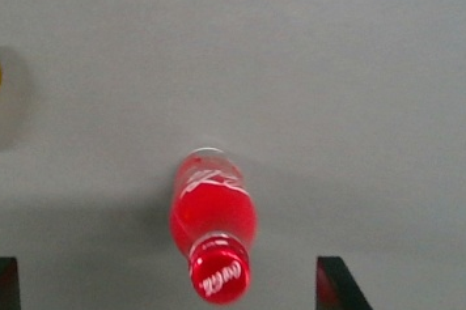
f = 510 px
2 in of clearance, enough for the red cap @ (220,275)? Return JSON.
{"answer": true}

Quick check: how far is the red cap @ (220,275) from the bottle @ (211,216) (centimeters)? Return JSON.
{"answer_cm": 4.3}

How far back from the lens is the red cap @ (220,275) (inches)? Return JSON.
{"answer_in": 8.1}

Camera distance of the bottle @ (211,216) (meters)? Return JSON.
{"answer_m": 0.246}

